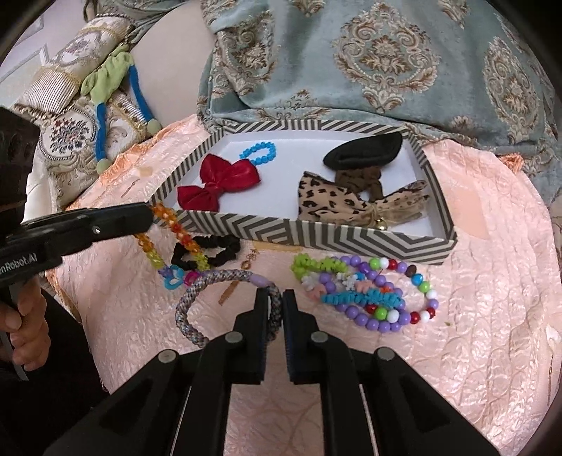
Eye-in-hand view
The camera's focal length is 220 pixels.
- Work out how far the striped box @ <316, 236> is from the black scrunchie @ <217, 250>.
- around 98 millimetres
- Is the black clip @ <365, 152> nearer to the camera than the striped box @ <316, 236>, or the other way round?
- the striped box
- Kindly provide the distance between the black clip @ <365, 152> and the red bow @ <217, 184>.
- around 187 millimetres
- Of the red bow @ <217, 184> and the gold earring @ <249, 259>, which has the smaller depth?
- the gold earring
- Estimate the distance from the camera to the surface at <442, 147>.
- around 241 millimetres
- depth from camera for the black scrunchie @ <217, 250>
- around 210 millimetres
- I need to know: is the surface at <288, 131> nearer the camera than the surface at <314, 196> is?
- no
